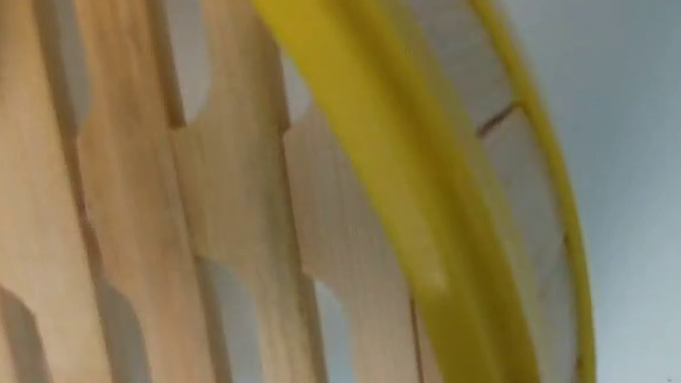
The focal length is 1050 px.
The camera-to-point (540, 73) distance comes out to 0.22 meters.
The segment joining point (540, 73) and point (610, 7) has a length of 0.02 meters.
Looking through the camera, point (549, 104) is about 0.22 meters away.
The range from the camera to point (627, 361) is 0.23 meters.
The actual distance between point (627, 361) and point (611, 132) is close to 0.05 meters.
